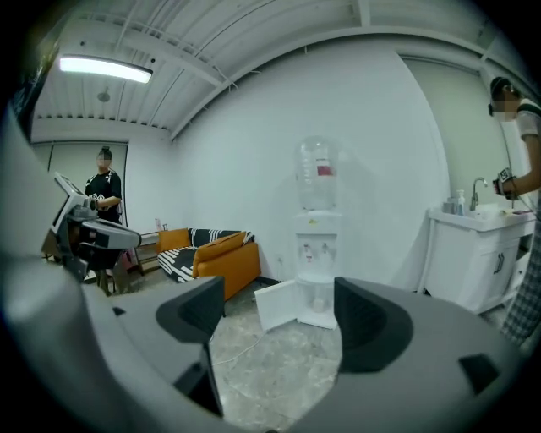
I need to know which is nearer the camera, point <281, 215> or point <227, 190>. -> point <281, 215>
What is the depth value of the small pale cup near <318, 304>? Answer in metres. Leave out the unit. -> 0.82
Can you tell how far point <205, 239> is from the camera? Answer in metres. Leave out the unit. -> 1.74
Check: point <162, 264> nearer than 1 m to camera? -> No.
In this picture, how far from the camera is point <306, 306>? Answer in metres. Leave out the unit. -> 0.87
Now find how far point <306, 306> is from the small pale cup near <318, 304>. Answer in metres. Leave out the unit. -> 0.10
